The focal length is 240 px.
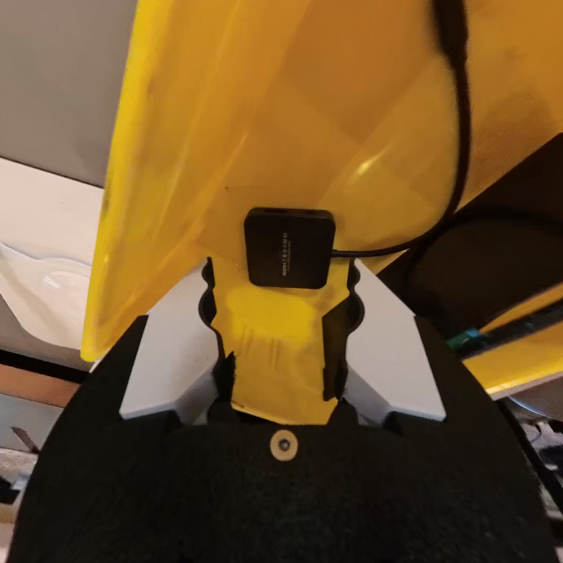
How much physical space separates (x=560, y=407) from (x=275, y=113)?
0.551 metres

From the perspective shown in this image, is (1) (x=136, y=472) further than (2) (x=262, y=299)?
No

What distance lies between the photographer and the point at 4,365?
0.990ft

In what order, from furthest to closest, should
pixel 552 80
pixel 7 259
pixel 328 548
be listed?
pixel 7 259 > pixel 552 80 > pixel 328 548

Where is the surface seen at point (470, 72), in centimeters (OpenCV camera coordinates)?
(9.1, -10.1, 11.4)

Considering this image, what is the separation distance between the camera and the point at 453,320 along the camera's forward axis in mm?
120

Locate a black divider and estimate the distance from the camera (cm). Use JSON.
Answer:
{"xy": [487, 268], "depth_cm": 12.0}

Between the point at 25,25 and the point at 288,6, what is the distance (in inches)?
5.06

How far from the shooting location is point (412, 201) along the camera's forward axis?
0.153 m

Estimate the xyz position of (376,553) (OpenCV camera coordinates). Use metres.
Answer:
(0.015, 0.043, 0.037)

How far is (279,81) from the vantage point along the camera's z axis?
0.396 feet

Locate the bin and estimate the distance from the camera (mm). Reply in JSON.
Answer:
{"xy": [274, 122], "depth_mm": 132}

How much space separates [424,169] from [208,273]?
0.455 ft

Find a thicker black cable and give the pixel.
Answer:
(460, 122)

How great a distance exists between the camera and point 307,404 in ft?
0.520

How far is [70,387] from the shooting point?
316 millimetres

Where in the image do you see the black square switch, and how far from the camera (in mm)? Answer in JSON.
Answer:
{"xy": [289, 247], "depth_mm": 165}

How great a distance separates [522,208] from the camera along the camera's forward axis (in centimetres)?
12.1

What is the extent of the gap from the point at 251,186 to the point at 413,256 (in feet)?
0.400

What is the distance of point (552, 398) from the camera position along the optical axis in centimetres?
34.1

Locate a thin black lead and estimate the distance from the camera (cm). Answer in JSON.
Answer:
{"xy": [374, 251], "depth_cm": 17.0}
